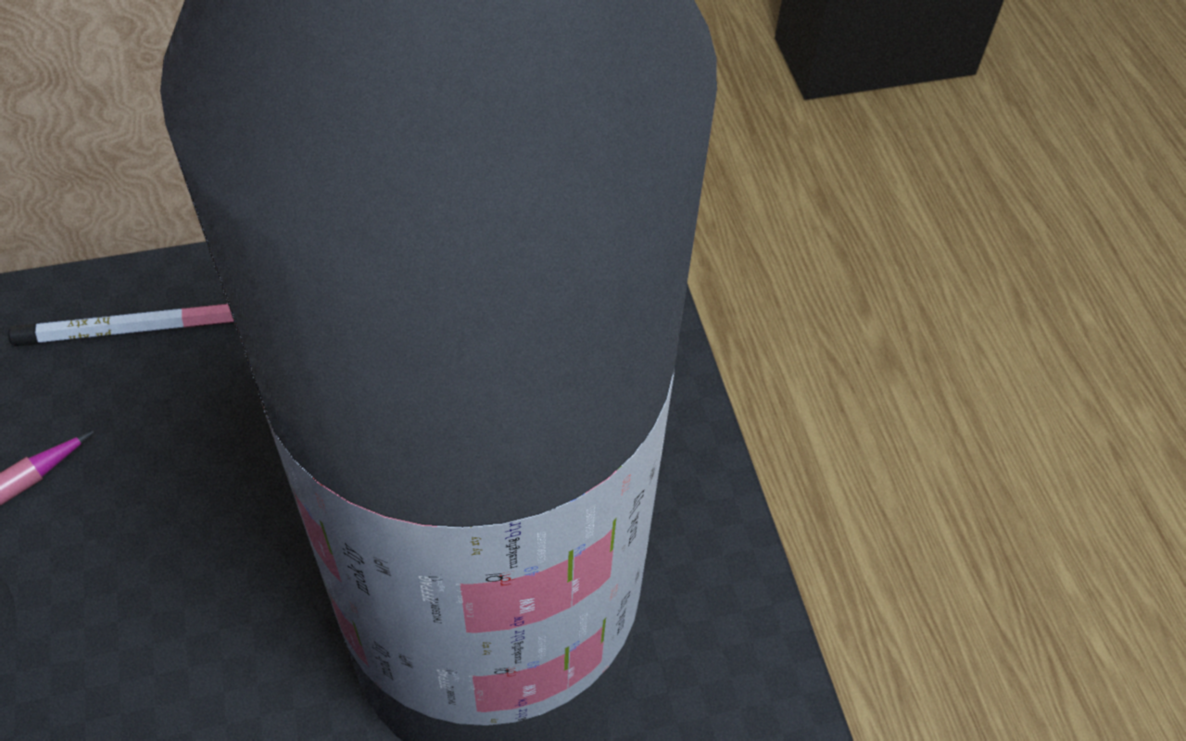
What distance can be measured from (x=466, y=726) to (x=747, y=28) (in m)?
1.41

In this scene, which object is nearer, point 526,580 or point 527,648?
point 526,580

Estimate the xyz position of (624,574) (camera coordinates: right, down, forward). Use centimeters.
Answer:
(0.7, 4.9, 29.5)

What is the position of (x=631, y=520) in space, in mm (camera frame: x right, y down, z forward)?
(9, 33, 272)

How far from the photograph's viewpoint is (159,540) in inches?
15.77

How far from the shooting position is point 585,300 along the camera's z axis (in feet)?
0.61

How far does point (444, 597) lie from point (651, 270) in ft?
0.33

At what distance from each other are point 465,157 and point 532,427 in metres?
0.06

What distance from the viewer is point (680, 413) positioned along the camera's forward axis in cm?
43.5

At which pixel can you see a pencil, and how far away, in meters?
(119,325), 0.441 meters

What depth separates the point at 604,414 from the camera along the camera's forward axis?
22.0cm

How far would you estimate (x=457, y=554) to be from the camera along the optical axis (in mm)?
244

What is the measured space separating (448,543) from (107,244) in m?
0.74

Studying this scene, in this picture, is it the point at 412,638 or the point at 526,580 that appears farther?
the point at 412,638

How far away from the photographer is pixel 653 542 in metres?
0.41

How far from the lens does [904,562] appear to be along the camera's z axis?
1.18 meters

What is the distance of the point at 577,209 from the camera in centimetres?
17.2

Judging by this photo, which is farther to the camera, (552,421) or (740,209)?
(740,209)
